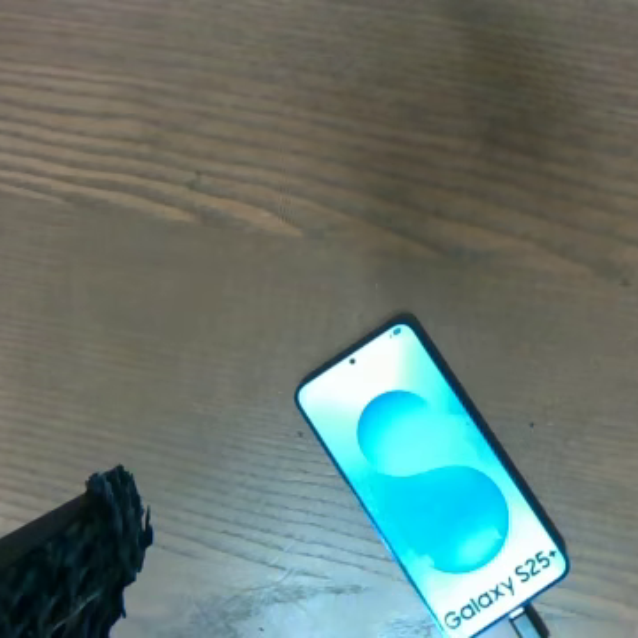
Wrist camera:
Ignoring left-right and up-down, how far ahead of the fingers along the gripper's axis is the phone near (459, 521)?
149mm
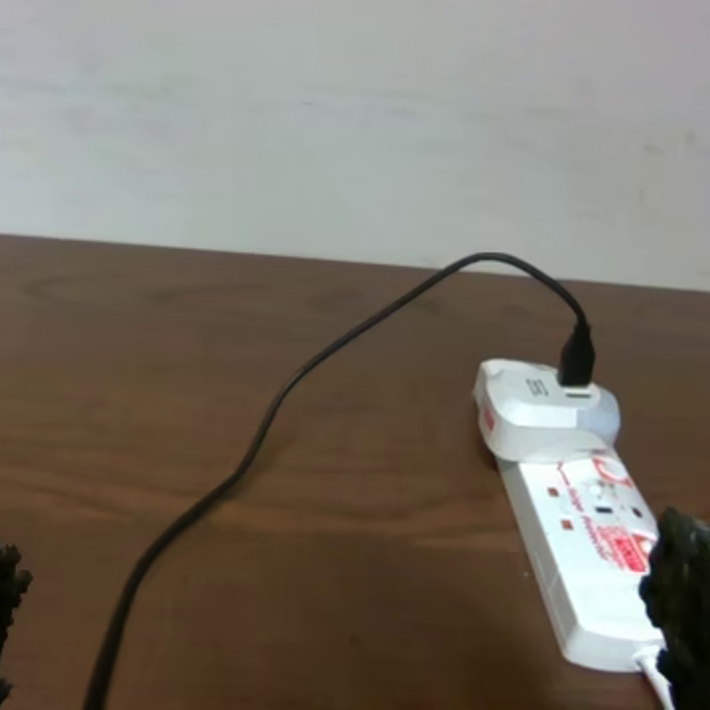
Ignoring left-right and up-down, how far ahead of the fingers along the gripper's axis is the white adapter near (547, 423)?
213mm
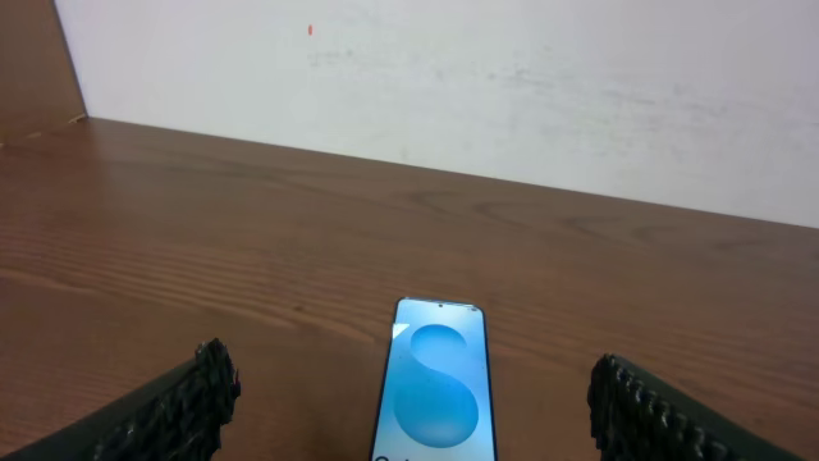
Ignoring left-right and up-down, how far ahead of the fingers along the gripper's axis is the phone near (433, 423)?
109mm
